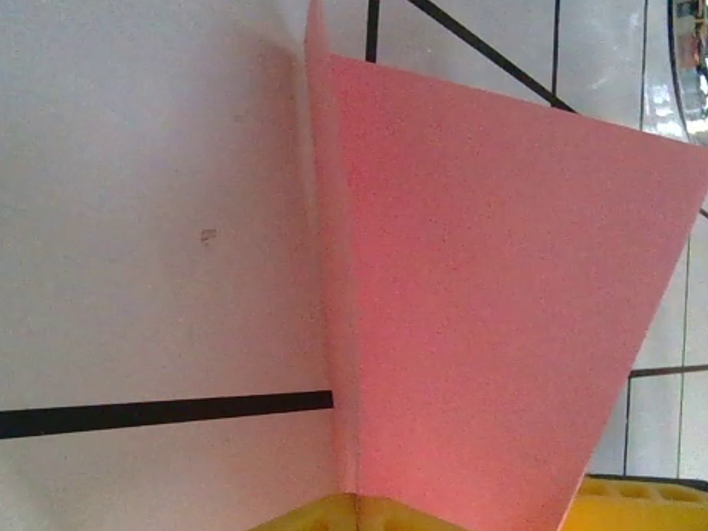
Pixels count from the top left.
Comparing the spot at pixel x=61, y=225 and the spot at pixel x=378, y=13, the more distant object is the spot at pixel x=378, y=13.
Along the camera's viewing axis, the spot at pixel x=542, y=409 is 5.2 in out.
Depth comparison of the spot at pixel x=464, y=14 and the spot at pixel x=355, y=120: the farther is the spot at pixel x=464, y=14.
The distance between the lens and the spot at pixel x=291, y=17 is 4.9 in.
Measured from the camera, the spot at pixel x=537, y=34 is 8.3 in away.
